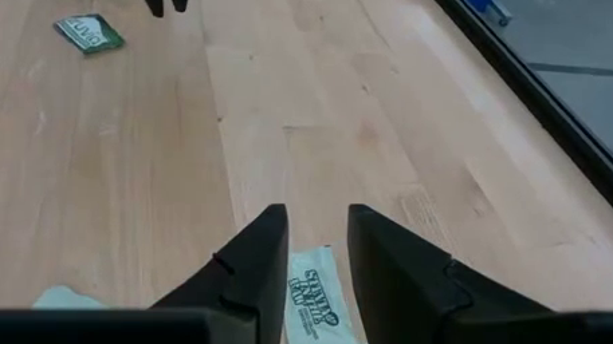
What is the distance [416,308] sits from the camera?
0.225 feet

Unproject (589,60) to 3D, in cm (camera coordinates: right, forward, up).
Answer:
(172.0, 271.3, 68.2)

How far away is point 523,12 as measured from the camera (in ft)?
9.79

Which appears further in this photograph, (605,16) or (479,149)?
(605,16)

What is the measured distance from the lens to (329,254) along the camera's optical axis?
256 mm

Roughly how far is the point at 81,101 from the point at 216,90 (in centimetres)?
9.8

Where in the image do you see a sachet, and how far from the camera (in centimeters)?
(318, 304), 23.6 centimeters

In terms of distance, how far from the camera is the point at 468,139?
376mm

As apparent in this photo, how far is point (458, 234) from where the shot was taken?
300 mm

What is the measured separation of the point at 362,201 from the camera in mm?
296

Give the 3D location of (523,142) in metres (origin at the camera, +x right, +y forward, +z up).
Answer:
(0.191, 0.395, 0.027)

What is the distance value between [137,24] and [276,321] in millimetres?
348

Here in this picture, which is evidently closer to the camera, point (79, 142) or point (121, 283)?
point (121, 283)

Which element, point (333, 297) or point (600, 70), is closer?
point (333, 297)

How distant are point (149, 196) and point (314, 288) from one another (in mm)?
109

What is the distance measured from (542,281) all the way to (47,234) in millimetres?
299

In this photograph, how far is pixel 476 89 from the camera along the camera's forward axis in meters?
0.44

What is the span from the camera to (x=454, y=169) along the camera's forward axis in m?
0.34
